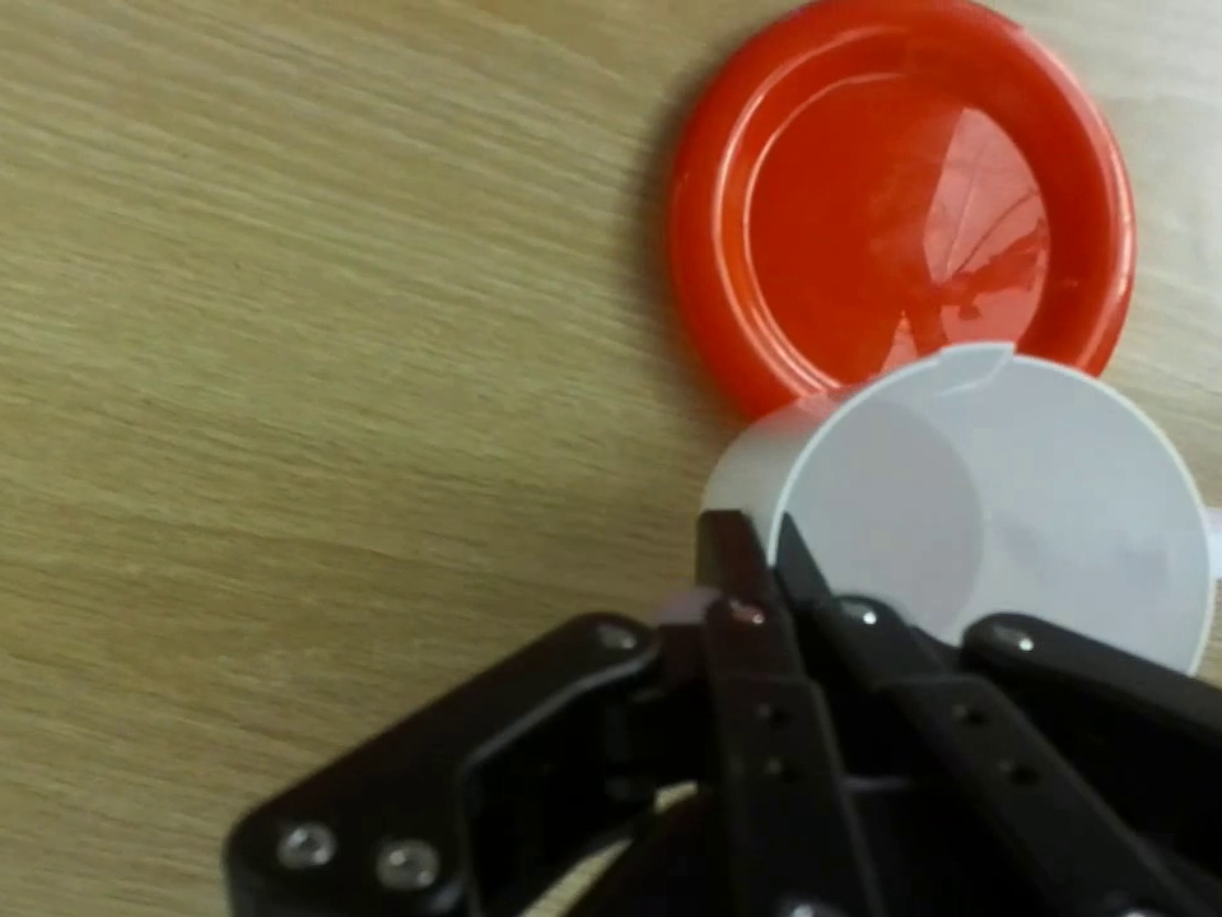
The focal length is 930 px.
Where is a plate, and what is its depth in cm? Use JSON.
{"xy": [839, 243], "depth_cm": 25.5}
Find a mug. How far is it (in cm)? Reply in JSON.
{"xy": [1095, 496], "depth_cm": 18.9}
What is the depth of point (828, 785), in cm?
8.6
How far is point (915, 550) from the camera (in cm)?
21.0
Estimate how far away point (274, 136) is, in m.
0.235
